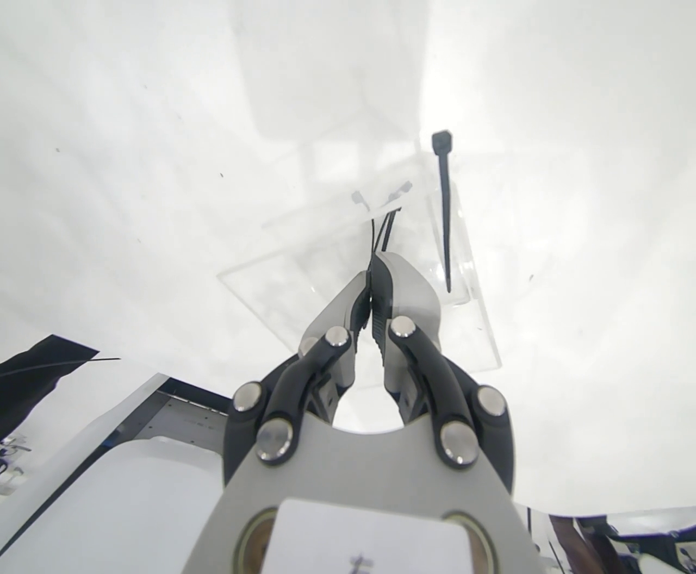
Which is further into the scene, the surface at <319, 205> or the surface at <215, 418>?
The surface at <215, 418>
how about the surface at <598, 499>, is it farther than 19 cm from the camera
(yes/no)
Yes
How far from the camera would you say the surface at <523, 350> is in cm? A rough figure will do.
17 cm
